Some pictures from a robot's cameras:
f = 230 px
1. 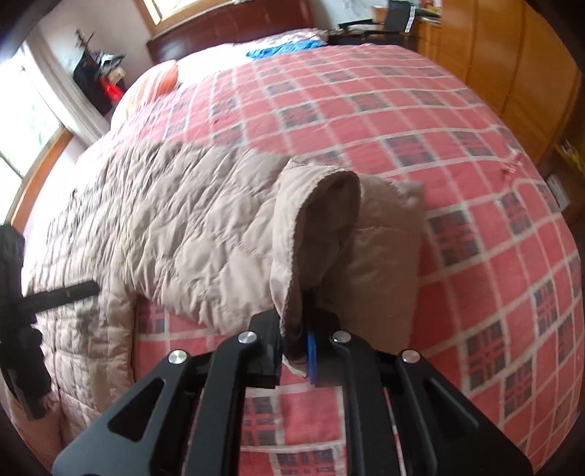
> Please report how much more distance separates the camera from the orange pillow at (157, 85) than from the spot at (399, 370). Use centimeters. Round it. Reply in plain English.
The orange pillow at (157, 85) is 99 centimetres farther back.
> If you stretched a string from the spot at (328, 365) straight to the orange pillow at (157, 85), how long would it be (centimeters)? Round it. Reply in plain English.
I get 180 centimetres.
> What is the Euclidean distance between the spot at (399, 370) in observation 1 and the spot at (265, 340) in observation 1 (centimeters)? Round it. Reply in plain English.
My estimate is 5 centimetres.
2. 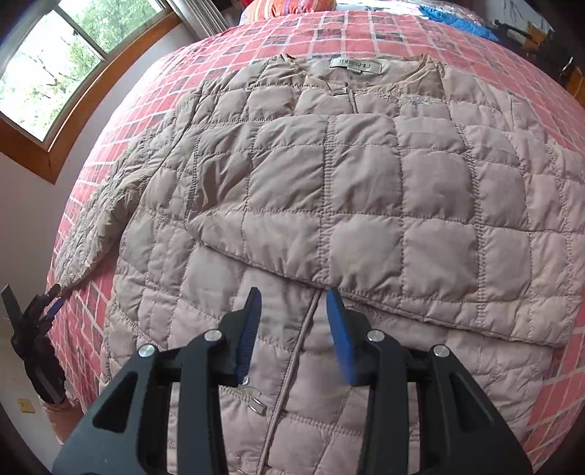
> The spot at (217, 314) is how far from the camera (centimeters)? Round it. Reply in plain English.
About 19 centimetres from the camera.
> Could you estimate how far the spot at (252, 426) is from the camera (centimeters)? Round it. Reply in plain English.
The spot at (252, 426) sits about 16 centimetres away.
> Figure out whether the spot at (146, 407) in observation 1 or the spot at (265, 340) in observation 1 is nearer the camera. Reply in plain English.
The spot at (146, 407) in observation 1.
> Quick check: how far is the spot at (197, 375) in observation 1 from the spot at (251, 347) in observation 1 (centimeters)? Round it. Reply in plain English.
2 centimetres
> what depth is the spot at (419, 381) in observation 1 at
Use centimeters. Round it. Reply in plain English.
About 5 centimetres.
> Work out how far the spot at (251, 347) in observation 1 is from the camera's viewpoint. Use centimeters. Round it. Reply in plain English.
Close to 7 centimetres.
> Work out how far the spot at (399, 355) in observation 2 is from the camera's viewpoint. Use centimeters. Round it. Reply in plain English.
Close to 7 centimetres.
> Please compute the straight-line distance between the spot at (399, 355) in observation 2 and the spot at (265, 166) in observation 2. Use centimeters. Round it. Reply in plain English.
20 centimetres or so.
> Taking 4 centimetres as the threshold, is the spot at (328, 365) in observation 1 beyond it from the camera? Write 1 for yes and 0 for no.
1
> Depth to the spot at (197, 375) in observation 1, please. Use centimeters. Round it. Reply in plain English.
I'd say 6 centimetres.
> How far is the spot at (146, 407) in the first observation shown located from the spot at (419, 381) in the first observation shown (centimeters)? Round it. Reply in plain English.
It's about 9 centimetres.
